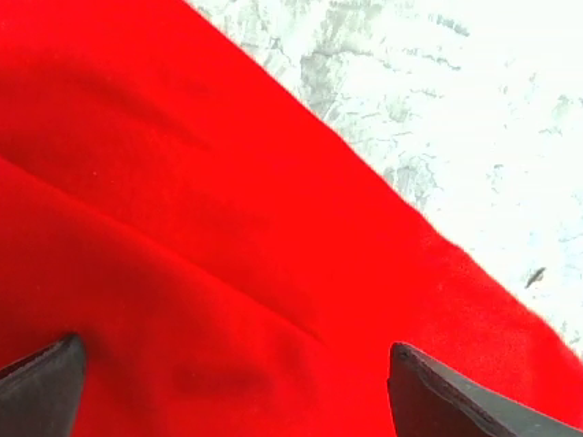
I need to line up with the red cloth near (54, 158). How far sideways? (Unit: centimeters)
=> 4.7 centimeters left
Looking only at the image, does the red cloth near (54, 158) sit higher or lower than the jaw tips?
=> higher
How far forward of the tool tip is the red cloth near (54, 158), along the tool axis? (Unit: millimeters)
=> 33 millimeters
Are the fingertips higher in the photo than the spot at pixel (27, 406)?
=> yes
